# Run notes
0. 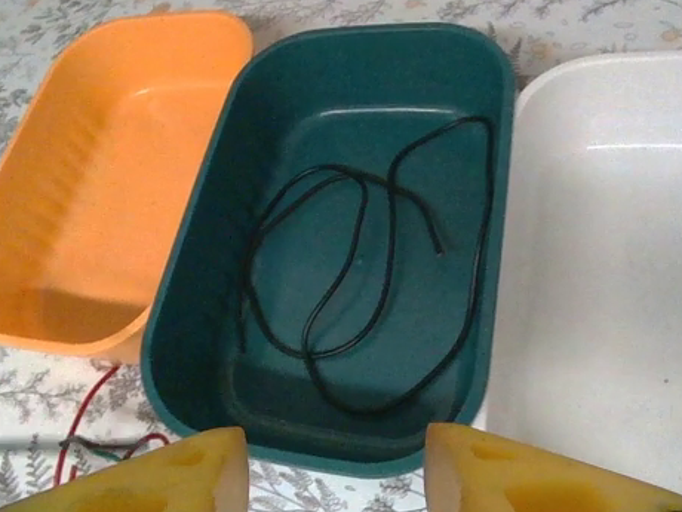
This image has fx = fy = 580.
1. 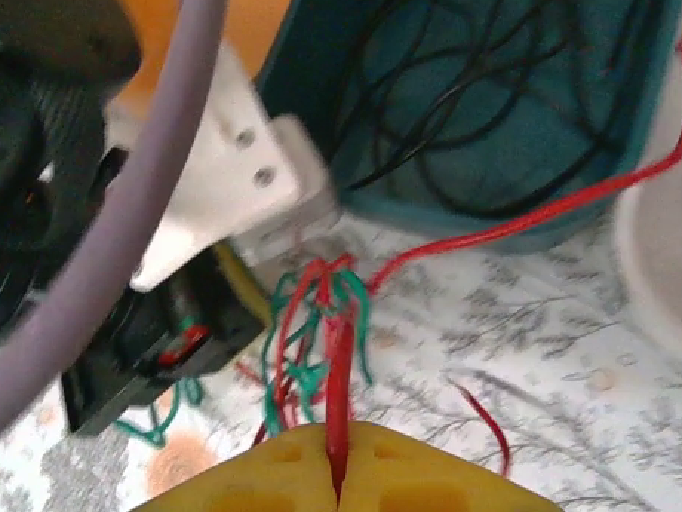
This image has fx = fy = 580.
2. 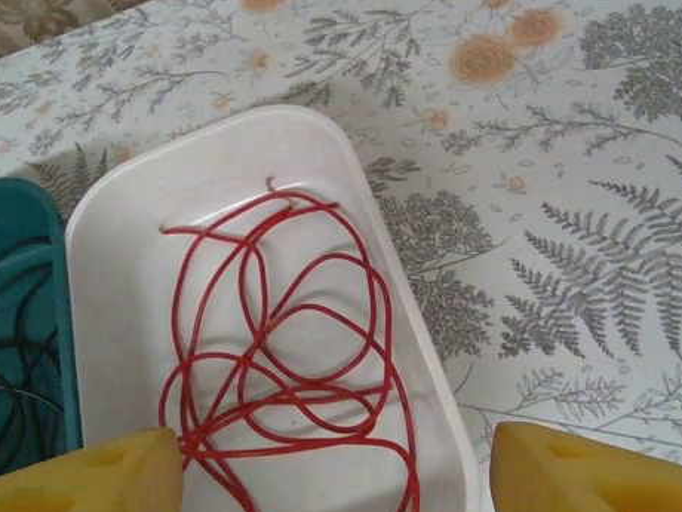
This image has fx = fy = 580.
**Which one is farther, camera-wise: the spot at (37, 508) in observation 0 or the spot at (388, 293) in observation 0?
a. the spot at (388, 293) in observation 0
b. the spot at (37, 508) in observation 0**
a

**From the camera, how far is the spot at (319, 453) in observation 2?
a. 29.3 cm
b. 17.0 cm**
a

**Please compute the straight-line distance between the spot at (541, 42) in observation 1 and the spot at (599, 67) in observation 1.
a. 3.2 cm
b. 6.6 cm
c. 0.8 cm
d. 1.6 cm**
a

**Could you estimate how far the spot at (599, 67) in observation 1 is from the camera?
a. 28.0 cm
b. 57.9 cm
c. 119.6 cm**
a

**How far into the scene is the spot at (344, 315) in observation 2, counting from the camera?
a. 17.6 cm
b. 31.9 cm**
b

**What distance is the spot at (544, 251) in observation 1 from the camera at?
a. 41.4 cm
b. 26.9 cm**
b

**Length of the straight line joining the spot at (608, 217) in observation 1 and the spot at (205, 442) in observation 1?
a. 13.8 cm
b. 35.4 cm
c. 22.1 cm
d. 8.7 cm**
c

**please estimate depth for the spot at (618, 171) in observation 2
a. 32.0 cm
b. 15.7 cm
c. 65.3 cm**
a

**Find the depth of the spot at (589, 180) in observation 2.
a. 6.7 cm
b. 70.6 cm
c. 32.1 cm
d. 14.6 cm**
c

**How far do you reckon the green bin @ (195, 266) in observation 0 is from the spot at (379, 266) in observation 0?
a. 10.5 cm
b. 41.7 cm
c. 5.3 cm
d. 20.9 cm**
a

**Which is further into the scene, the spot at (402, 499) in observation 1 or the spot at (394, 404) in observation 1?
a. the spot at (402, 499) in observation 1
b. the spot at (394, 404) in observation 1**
b

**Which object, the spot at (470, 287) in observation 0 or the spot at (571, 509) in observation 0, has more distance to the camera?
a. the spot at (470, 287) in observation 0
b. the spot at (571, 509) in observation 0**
a

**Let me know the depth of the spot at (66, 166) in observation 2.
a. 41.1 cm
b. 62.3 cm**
a

